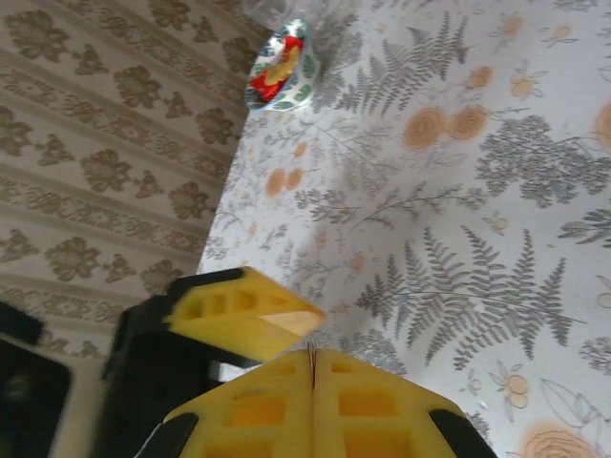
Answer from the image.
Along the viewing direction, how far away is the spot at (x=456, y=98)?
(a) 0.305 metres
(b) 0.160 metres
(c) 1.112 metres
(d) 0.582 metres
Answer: (a) 0.305 metres
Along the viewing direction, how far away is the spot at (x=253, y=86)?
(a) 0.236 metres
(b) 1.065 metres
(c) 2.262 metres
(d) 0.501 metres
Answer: (d) 0.501 metres
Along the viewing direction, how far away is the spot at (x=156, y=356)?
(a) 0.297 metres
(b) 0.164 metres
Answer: (b) 0.164 metres
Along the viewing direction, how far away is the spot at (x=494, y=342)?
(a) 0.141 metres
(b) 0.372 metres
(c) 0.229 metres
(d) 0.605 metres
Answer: (c) 0.229 metres
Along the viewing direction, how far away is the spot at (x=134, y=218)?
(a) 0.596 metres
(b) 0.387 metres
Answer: (a) 0.596 metres
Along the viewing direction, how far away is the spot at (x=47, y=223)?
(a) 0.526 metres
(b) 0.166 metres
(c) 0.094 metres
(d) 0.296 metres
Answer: (a) 0.526 metres
